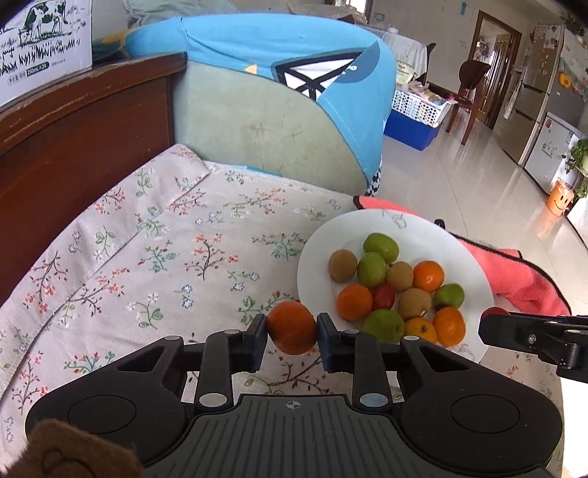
A gripper closing on the orange seen at x=290, y=324 needs an opening of about 2.5 cm.
From where the picture was taken, the red tomato seen at x=384, y=294 is about 22.7 cm away.
The camera sees the orange seen at x=290, y=324 at a depth of 13.9 cm.
